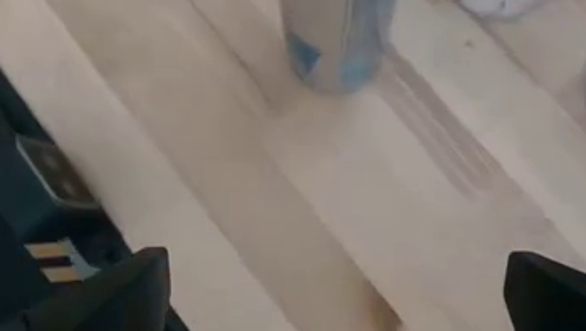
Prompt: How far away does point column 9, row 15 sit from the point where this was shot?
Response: 12.8 in

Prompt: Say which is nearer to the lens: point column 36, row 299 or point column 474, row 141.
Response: Point column 474, row 141

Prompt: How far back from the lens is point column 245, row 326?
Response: 11.4 in

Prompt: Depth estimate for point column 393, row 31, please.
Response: 12.2 in

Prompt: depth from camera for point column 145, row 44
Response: 12.5 in

